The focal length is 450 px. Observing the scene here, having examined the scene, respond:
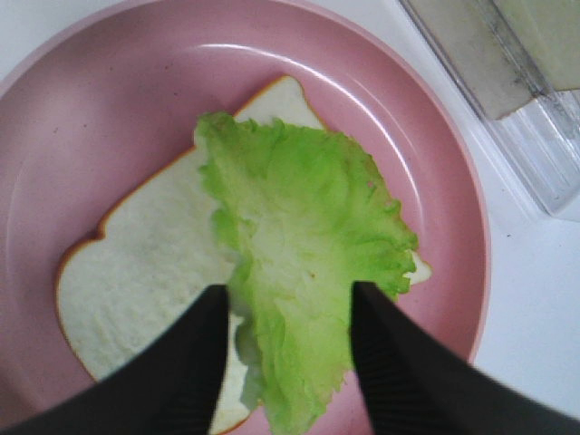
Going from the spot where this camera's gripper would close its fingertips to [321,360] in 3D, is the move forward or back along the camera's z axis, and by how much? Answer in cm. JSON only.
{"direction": "forward", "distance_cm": 4.6}

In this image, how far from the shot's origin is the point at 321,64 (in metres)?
0.199

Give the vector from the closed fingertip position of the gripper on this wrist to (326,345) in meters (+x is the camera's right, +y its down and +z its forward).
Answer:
(0.015, 0.025, 0.051)

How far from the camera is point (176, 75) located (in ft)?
0.616

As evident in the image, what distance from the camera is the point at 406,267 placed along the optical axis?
18.9 cm

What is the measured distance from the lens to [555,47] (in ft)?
0.557

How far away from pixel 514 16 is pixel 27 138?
192 millimetres

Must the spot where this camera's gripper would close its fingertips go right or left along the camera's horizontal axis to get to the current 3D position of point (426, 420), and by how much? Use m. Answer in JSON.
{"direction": "right", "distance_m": 0.020}

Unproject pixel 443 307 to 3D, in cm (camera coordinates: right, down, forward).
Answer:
(7.2, 5.1, 20.7)

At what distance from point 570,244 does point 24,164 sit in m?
0.266

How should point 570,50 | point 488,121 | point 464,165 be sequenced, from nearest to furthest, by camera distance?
1. point 570,50
2. point 464,165
3. point 488,121

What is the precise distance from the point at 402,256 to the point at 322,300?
40 millimetres

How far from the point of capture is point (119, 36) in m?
0.169

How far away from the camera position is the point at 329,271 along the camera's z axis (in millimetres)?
183

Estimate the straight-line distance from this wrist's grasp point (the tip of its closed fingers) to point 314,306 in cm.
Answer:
5.4

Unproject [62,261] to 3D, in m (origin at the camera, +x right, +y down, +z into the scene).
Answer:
(-0.083, 0.024, 0.166)

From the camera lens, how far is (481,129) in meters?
0.234

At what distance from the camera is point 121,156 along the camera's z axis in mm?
185

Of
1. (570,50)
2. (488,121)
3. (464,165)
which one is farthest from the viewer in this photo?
(488,121)

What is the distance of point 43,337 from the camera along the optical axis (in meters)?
0.171

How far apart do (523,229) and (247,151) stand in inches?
6.21

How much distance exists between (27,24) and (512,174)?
0.238 metres

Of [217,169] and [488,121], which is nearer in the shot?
[217,169]

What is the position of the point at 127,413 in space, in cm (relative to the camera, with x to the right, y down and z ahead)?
(-2.3, 3.1, 6.4)

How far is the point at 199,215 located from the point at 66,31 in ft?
0.260

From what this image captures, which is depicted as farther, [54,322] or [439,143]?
[439,143]

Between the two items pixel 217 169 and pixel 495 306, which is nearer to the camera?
pixel 217 169
